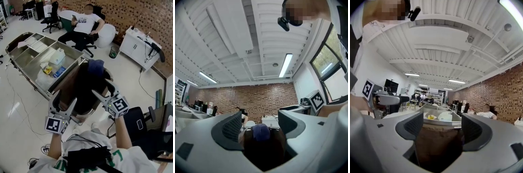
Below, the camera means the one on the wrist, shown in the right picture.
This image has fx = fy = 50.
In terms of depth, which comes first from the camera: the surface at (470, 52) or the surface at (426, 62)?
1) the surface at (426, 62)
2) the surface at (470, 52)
2
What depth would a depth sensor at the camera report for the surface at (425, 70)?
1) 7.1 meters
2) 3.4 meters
2
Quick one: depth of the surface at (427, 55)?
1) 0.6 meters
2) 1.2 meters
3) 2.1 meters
3
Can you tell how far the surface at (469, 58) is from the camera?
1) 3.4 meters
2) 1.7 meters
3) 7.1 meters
2
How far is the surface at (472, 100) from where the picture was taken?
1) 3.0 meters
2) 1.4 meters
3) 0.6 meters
1
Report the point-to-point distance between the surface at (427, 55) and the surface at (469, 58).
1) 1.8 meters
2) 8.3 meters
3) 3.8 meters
1
